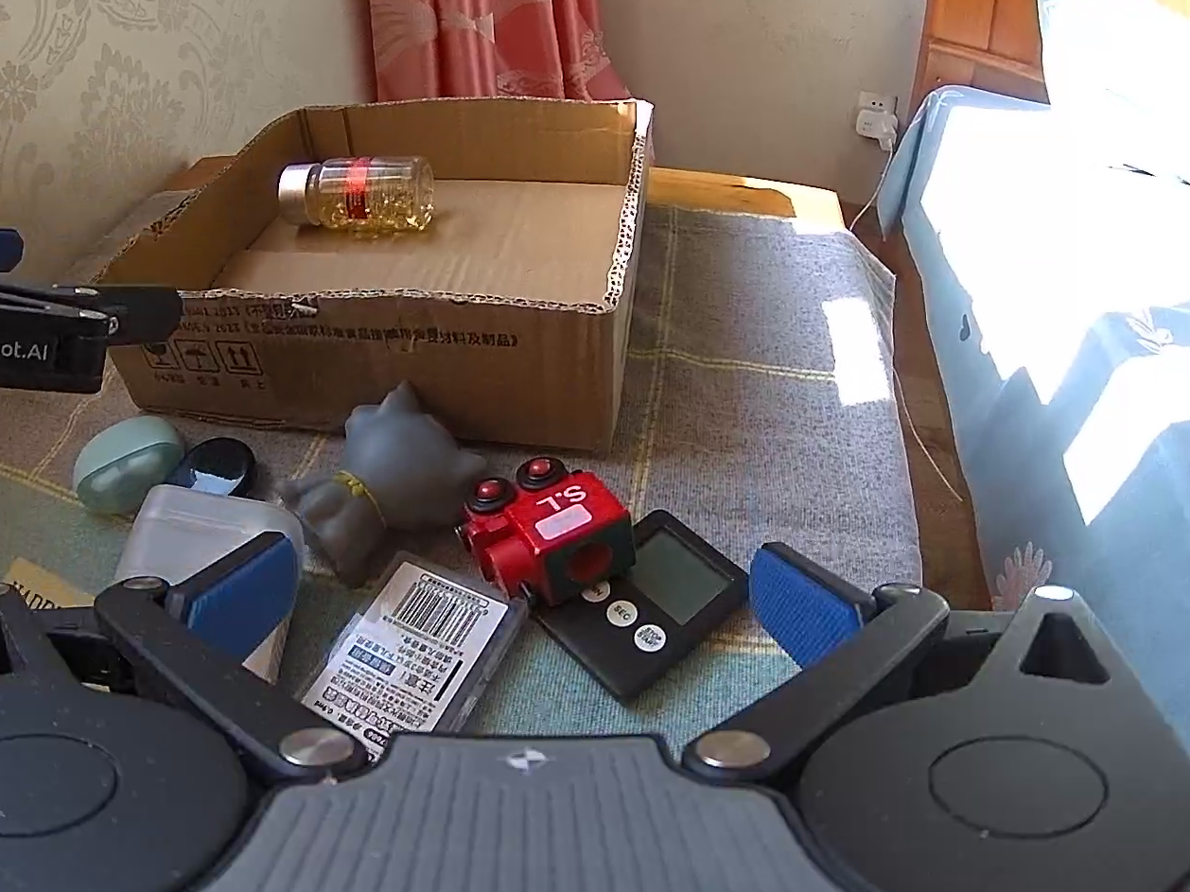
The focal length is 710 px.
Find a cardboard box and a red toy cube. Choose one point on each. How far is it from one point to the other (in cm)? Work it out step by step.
Cardboard box: pixel (504, 306), depth ≈ 25.7 cm
Red toy cube: pixel (551, 532), depth ≈ 23.4 cm
Offset across the image ≈ 8.0 cm
Depth offset = 25.7 − 23.4 = 2.3 cm
Distance = √(offset across the image² + depth offset²) = √(8.0² + 2.3²) = 8.3 cm
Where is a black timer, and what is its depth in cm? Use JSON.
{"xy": [631, 625], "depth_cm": 23.4}
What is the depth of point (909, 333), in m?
1.14
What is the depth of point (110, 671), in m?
0.08
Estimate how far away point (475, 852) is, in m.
0.04
